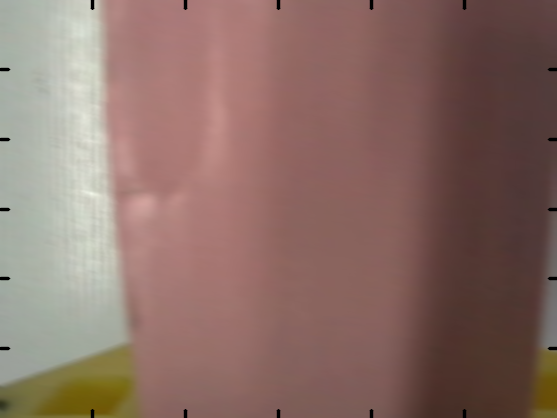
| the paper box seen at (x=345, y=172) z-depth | 5 cm |
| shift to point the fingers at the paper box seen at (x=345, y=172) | right: 0 cm; up: 5 cm |
